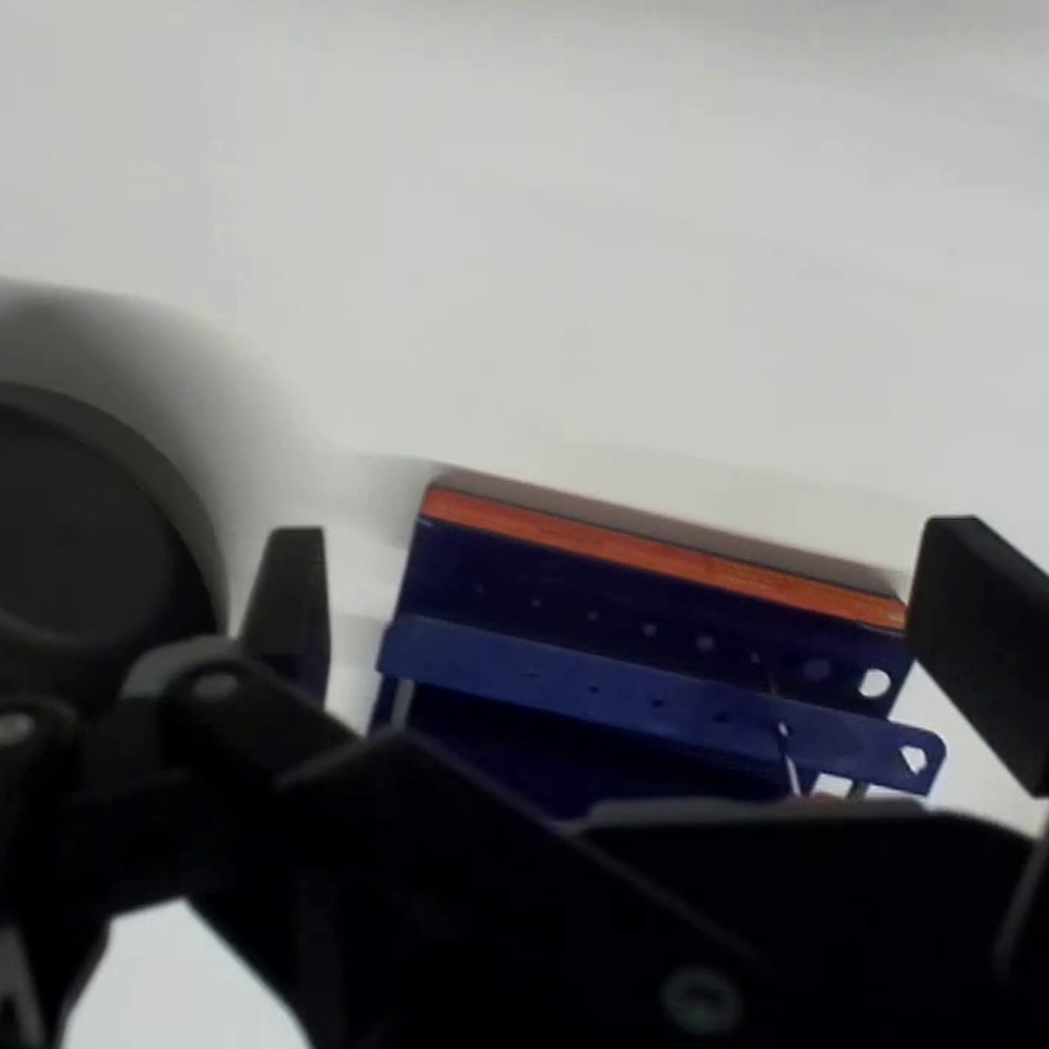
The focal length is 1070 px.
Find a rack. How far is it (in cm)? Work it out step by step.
Position in the image: (558, 685)
Edge pixels: (391, 624), (943, 760)
Apparent size = sqrt((943 - 391)**2 + (760 - 624)**2) = 569 px
Real size ~ 20.3 cm
Distance = focal length * real size / apparent size = 1070 * 20.3 / 569 = 38.2 cm
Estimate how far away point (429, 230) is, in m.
0.385
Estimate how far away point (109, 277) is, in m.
0.398
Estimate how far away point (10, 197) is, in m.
0.390
